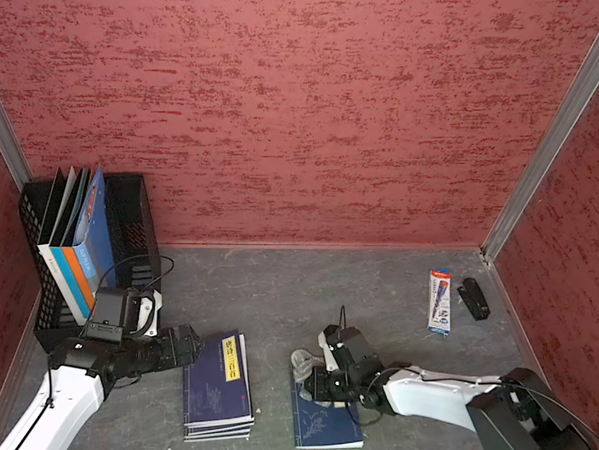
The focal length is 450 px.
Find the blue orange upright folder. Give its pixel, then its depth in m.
(95, 241), 0.836 m
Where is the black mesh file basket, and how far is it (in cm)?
(138, 247), 115.8 cm
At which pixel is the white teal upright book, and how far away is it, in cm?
(51, 247), 80.3 cm
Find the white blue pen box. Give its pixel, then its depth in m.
(439, 279), 1.156 m
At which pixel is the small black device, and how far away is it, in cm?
(469, 292), 109.7 cm
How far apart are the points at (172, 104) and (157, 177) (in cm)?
19.3
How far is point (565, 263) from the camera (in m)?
0.986
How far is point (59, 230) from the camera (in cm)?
82.6
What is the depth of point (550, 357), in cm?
103.4
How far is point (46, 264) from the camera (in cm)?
83.7
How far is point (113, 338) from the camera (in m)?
0.627
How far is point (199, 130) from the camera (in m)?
0.989
